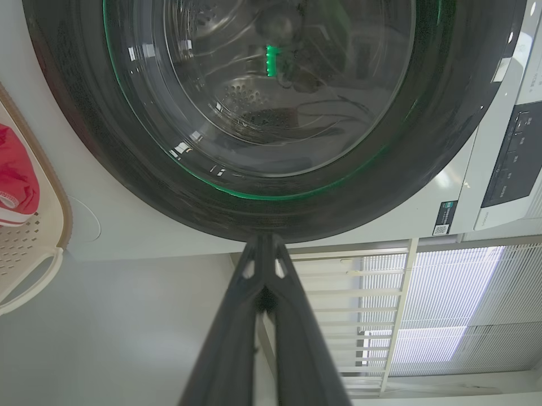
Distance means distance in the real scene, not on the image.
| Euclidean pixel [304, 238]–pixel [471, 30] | 294 mm. |
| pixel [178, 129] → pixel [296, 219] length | 202 mm. |
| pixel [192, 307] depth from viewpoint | 1119 mm. |
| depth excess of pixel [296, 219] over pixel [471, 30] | 137 mm. |
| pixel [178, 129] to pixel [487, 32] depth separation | 126 mm. |
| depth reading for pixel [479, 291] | 1562 mm. |
